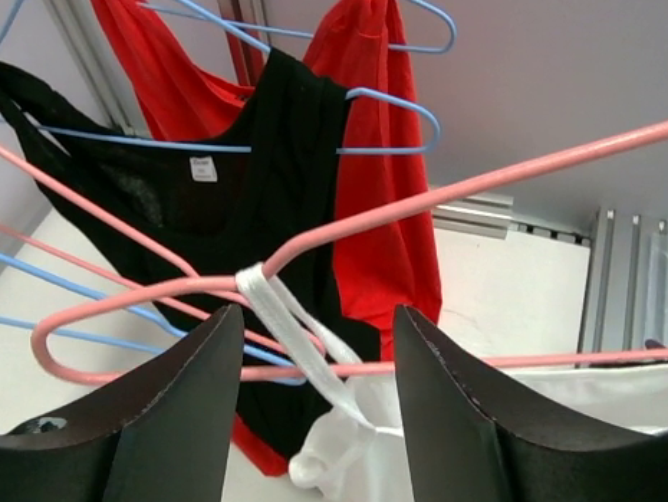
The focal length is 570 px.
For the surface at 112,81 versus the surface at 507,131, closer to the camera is the surface at 507,131.
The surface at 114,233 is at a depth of forty-eight centimetres.
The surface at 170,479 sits eight centimetres from the camera.
